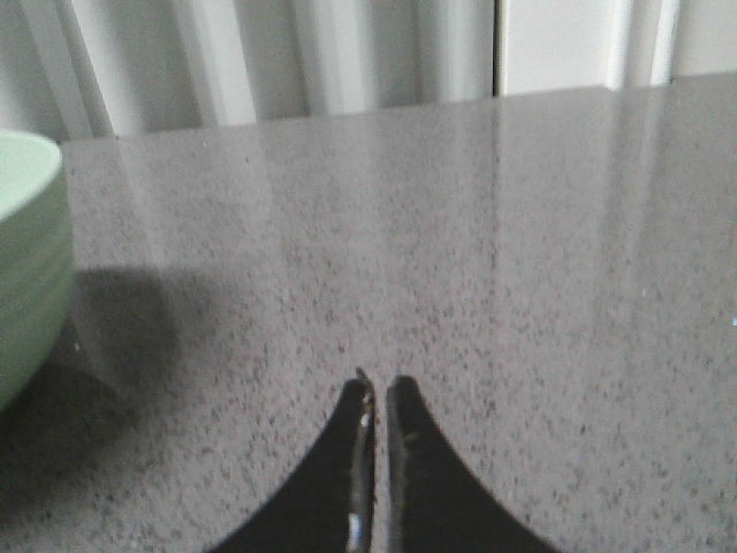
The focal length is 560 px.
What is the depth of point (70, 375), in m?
0.267
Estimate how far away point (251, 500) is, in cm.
19.6
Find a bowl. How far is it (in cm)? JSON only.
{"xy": [37, 256], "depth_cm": 20.8}
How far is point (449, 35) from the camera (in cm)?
60.5
